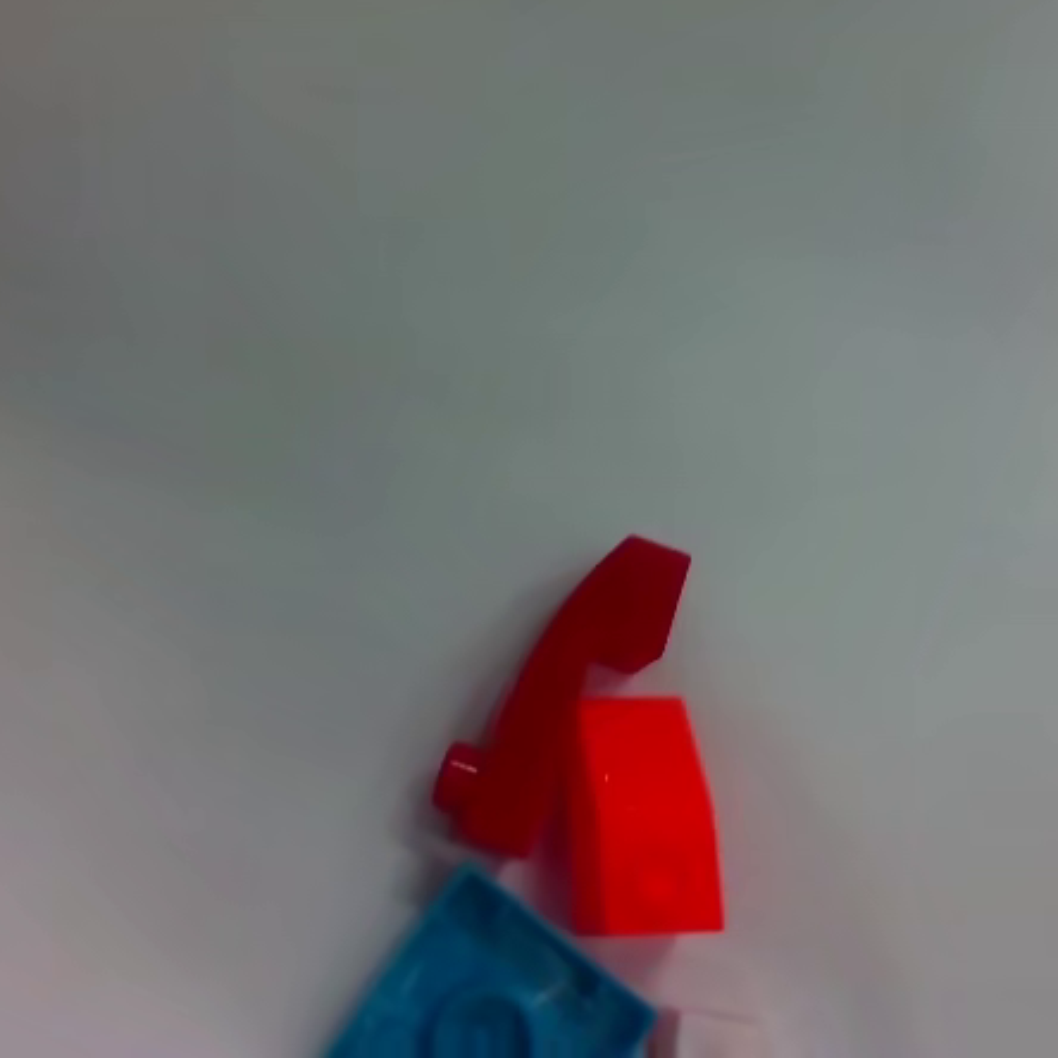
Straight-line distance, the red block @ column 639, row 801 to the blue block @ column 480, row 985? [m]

0.03 m

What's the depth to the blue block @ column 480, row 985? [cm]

19 cm

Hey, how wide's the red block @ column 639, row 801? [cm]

2 cm

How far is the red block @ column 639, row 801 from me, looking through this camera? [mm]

192 mm

